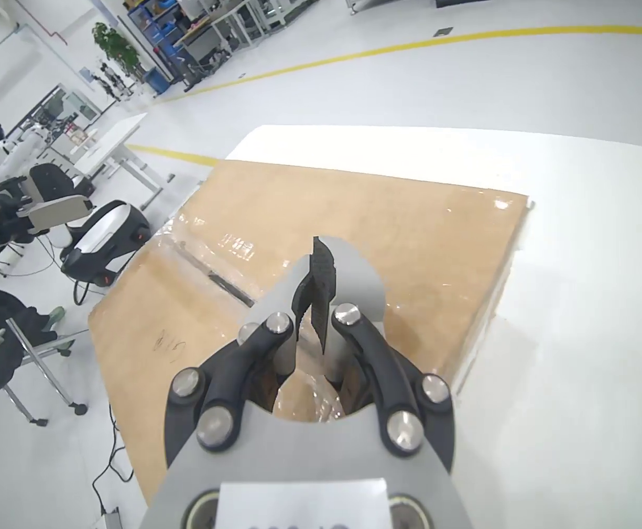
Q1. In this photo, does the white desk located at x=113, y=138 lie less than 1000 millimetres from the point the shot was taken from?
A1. no

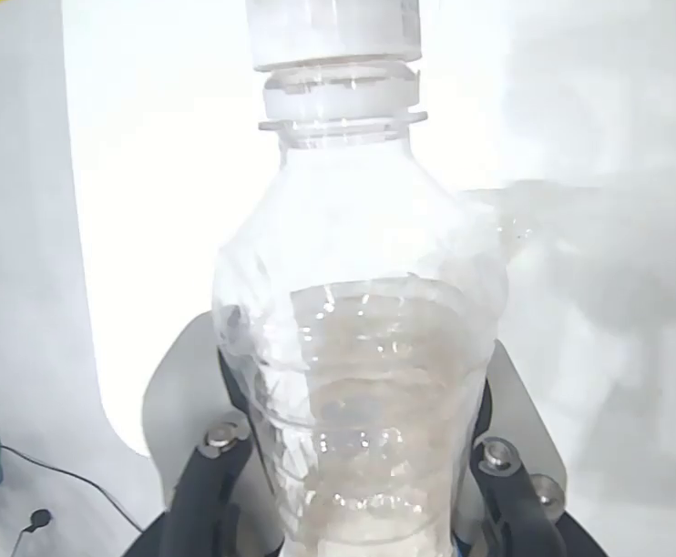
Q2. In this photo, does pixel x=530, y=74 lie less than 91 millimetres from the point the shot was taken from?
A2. no

